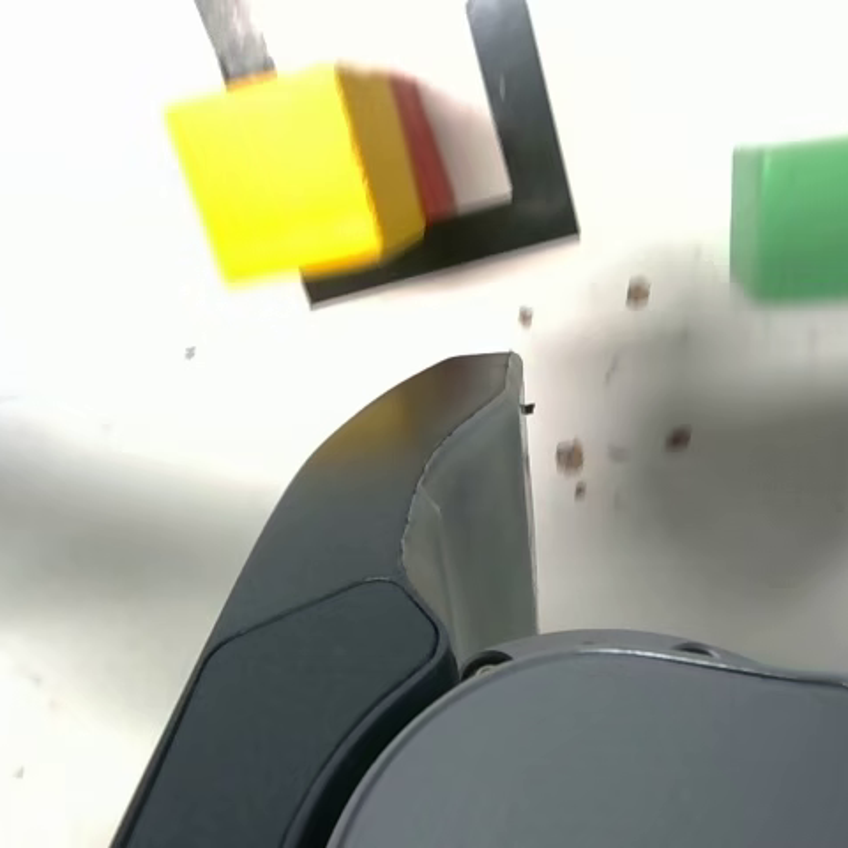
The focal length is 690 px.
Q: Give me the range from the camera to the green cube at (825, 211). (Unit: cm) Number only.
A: 17.5
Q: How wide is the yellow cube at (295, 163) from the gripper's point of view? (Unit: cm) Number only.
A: 5.3
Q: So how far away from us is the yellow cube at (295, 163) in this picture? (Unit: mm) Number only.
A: 147
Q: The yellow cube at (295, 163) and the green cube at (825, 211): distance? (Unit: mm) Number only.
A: 130
